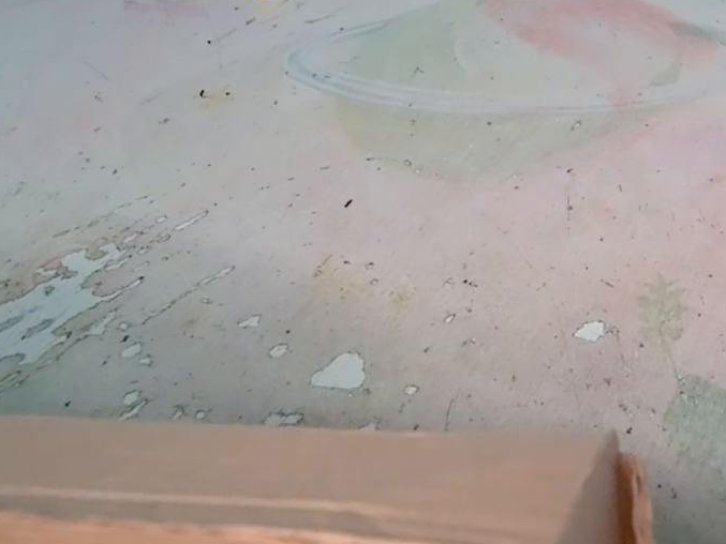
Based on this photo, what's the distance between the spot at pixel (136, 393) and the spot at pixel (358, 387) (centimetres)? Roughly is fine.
Just about 9 cm.
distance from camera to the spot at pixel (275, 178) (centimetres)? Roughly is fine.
Somewhere near 42 cm.
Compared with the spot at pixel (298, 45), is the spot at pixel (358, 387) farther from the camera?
Nope
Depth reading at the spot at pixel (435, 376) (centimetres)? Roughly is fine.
Roughly 29 cm.
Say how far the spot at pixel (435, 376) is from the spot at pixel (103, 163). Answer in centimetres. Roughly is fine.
It's about 25 cm.
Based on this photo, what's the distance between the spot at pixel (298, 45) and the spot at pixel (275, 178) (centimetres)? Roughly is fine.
My estimate is 13 cm.
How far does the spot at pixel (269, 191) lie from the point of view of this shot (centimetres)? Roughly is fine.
It's about 41 cm away.
